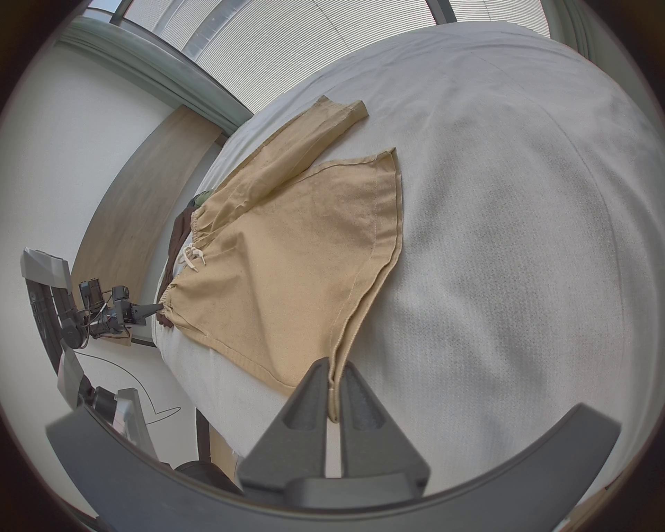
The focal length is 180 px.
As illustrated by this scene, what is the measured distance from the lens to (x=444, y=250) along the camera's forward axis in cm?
11.5

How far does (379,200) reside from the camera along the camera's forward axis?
0.159 m

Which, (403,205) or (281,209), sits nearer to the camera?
(403,205)

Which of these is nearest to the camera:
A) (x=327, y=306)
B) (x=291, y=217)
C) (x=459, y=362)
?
(x=459, y=362)

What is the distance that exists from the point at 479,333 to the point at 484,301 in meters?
0.020

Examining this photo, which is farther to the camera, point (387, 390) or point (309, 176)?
point (309, 176)

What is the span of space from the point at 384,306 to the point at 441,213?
0.084 metres

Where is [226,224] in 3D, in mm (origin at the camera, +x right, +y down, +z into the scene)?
(-205, -80, 313)

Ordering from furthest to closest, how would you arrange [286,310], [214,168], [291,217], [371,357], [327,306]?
[214,168] > [291,217] > [286,310] > [327,306] > [371,357]

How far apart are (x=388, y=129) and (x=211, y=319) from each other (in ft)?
1.190

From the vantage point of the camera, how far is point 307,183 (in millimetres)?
230

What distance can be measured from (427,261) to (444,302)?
0.103 feet

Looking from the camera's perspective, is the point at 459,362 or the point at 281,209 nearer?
the point at 459,362

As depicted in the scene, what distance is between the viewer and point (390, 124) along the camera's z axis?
186 millimetres

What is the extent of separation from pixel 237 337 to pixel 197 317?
0.123 meters

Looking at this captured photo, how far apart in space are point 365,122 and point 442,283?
246 mm

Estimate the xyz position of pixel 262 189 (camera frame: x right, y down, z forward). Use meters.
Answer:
(-0.117, -0.127, 0.275)

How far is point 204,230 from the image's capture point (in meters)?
0.359

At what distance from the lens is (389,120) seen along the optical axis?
7.49 inches

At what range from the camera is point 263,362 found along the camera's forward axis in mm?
168

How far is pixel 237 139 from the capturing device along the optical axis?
2.699 feet

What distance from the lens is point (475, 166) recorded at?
0.113 meters

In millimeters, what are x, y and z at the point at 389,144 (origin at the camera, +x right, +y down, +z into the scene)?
(65, -140, 178)
